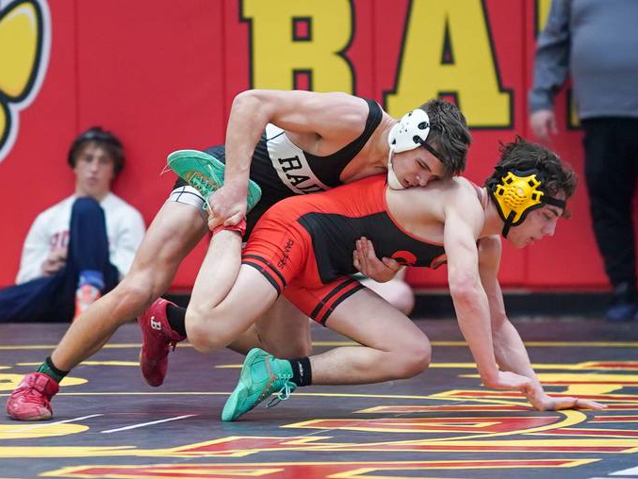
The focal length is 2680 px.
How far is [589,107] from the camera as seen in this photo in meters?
15.2

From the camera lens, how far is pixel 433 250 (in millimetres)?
8774

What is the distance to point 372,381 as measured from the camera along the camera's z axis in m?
8.63

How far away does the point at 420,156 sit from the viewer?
27.6 ft

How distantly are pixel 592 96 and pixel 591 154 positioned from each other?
0.33 metres

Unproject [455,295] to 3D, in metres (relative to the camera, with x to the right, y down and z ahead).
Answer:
(0.41, 0.17, 8.01)

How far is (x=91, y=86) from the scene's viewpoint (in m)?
16.4

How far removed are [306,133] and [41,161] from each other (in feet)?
25.4

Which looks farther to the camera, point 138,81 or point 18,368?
point 138,81

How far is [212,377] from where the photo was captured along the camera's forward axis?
34.9ft

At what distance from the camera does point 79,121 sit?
1647 centimetres

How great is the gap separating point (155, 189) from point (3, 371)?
222 inches

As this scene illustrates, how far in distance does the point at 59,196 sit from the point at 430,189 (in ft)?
26.8

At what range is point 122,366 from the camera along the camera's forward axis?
11.3m

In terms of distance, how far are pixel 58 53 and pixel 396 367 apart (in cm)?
823

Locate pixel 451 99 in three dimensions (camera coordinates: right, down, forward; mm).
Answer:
(795, -838, 16048)

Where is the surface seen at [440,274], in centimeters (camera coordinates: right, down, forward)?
(73, 21, 1603)

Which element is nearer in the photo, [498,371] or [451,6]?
[498,371]

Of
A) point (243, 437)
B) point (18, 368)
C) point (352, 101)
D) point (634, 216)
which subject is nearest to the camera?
point (243, 437)

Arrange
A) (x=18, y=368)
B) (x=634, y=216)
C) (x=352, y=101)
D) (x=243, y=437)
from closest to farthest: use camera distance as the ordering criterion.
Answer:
1. (x=243, y=437)
2. (x=352, y=101)
3. (x=18, y=368)
4. (x=634, y=216)

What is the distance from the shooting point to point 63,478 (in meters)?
6.09

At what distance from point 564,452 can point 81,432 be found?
4.86 feet

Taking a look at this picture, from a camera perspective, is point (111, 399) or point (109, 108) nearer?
point (111, 399)
